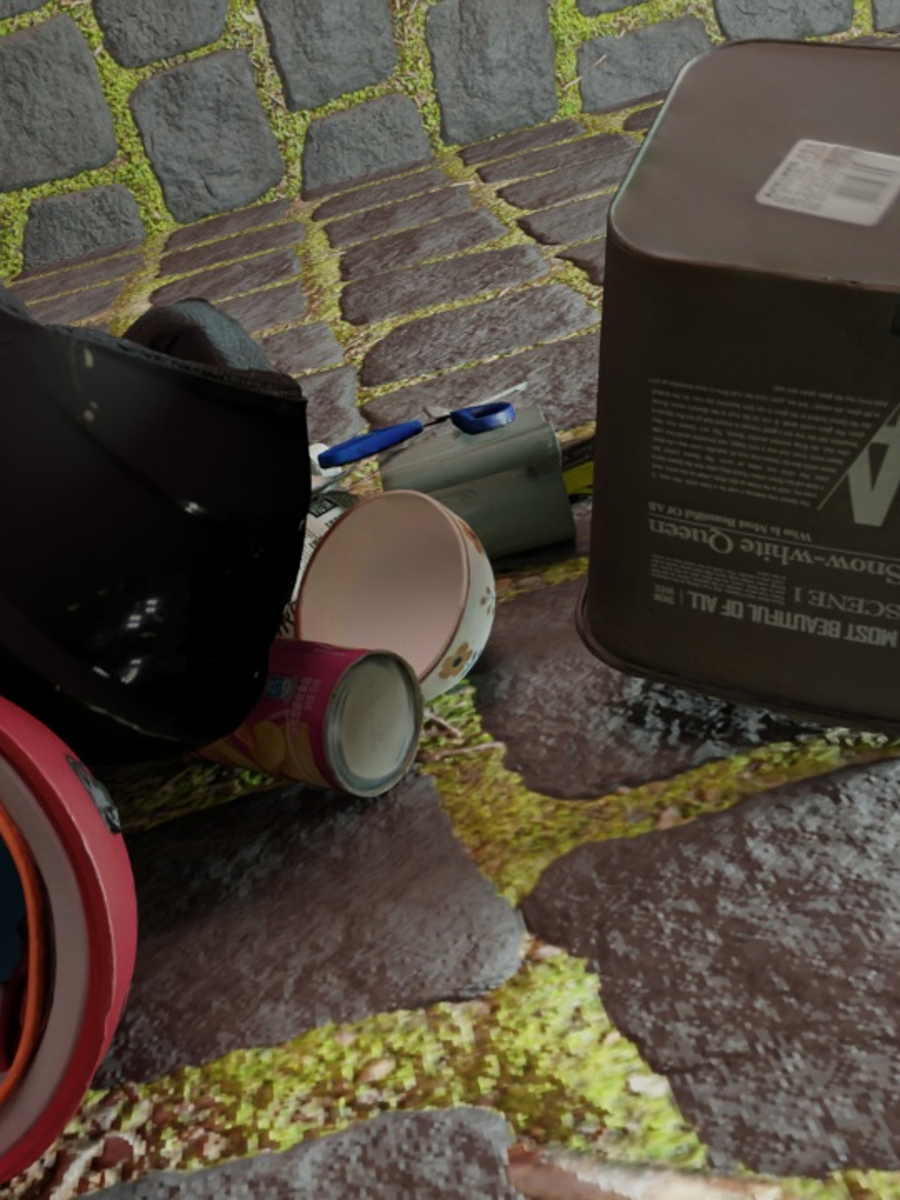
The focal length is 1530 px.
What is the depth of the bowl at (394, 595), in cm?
79.2
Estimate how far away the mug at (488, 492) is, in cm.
90.5
